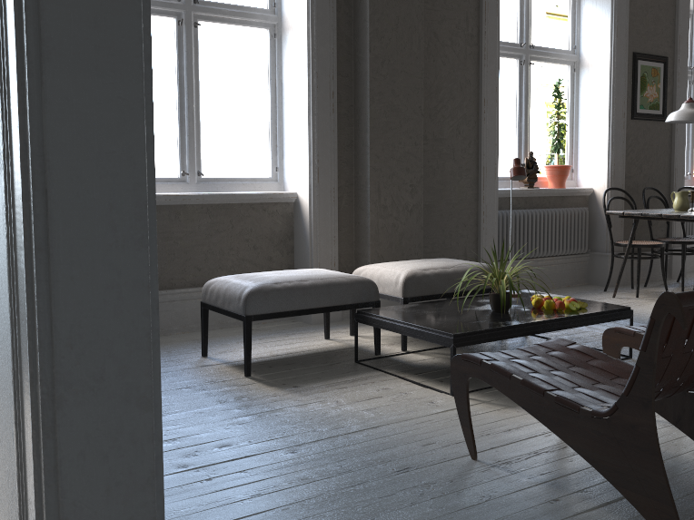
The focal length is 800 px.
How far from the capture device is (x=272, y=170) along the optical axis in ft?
19.0

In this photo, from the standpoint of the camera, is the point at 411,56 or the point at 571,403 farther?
the point at 411,56

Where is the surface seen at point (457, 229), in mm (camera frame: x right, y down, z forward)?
(864, -242, 6245)

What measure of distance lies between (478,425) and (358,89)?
2.99 m

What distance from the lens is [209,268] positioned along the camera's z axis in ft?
17.8

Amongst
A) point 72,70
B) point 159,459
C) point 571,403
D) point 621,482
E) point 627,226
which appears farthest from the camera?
point 627,226

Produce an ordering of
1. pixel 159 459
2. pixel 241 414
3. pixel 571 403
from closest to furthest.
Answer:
1. pixel 159 459
2. pixel 571 403
3. pixel 241 414

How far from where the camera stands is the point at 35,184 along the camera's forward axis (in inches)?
56.1

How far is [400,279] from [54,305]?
11.0 feet

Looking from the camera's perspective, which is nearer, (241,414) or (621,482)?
(621,482)

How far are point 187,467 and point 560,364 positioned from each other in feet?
4.54

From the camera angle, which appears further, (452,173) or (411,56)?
(452,173)

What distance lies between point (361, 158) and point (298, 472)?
3.12 meters

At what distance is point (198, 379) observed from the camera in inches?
163

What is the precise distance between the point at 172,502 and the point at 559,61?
5842mm

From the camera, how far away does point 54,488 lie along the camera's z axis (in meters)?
1.49

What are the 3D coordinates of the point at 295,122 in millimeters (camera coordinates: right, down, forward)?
(-351, -950, 5612)

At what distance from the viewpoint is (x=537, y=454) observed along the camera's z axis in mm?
2943

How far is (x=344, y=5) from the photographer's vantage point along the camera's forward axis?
5538 mm

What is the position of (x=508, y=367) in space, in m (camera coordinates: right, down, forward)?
(0.56, 0.38, 2.77)

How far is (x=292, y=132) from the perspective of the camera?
5656 millimetres

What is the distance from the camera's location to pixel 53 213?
1429 mm

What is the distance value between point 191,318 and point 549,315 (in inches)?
94.5
